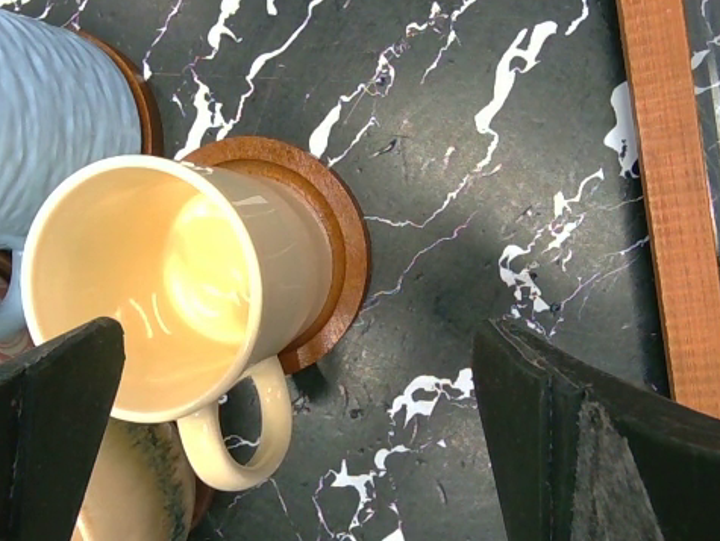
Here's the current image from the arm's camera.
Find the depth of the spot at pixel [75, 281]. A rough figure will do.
0.19m
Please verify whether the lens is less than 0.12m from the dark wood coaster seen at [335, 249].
no
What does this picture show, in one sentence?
The picture shows drinkware on wooden coasters atop a black, white-veined surface, viewed from between the dark fingers of a gripper.
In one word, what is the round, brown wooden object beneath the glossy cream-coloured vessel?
Coaster
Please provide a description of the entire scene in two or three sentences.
A glossy cream mug rests on a round wooden coaster on a dark surface patterned with white marble-like veins. A textured light blue vessel and a beige object with a dark speckled band are partly visible nearby, and a strip of reddish-brown wood runs along the right side. Two dark gripper fingers extend into view from the lower corners.
